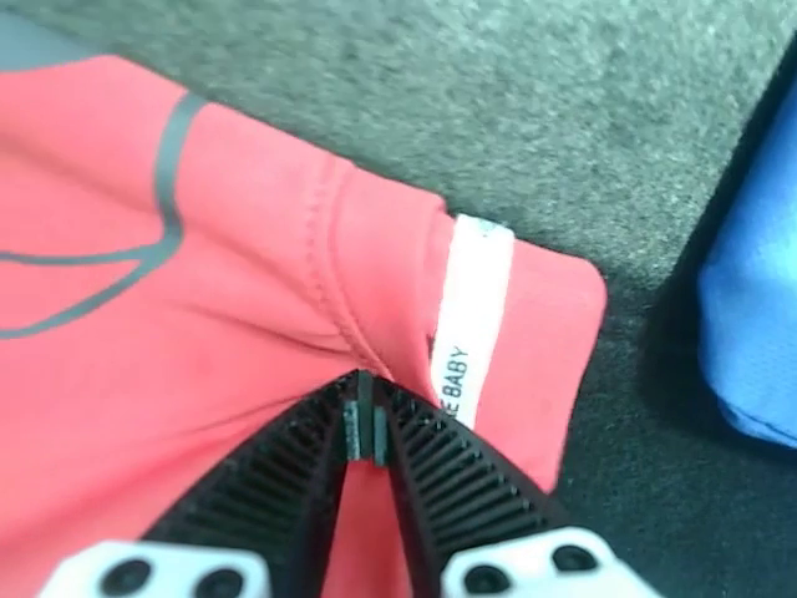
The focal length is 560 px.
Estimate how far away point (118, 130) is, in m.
0.114
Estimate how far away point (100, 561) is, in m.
0.073
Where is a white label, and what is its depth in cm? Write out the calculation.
Location: (463, 317)
Edge pixels: (438, 316), (500, 327)
Size in the image = √((500 − 438)² + (327 − 316)²) = 63 px
Physical size ≈ 1.4 cm
Distance = focal length × physical size ÷ size in the image = 560 × 1.4 ÷ 63 = 12.4 cm
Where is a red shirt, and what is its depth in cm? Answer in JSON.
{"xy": [187, 335], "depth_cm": 12.9}
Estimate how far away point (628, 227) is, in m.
0.133
